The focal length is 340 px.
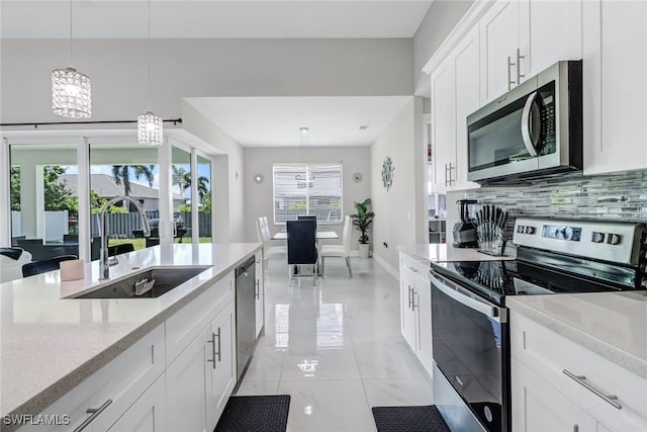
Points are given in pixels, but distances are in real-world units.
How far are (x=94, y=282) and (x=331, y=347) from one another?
1910 millimetres

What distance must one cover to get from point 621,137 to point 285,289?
4242 mm

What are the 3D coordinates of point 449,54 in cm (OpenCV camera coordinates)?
(94, -121, 252)

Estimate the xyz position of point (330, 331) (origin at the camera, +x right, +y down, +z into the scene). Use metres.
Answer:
(0.06, 1.10, 3.23)

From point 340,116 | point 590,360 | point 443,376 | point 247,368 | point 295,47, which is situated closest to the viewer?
point 590,360

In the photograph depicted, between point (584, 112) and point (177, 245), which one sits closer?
point (584, 112)

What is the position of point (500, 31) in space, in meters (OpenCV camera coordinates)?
(0.97, -1.00, 1.84)

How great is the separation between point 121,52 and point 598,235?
16.7 ft

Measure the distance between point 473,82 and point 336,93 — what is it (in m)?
2.41

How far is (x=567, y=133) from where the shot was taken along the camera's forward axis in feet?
4.25

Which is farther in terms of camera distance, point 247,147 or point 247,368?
point 247,147

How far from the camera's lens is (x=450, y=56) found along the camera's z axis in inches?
98.7

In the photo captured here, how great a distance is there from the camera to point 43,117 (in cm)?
424

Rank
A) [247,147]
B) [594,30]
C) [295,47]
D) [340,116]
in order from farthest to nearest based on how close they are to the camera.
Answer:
[247,147], [340,116], [295,47], [594,30]

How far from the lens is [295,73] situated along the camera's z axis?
14.1ft

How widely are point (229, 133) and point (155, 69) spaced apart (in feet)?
7.49

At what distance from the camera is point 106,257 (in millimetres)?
1619

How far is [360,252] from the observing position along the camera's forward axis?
7.90m

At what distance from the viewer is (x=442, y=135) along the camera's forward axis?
269 centimetres

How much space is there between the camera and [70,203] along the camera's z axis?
4652mm

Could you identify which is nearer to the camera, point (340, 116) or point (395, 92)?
point (395, 92)

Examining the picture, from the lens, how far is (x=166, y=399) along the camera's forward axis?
1118 millimetres

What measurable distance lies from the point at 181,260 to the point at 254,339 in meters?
0.89
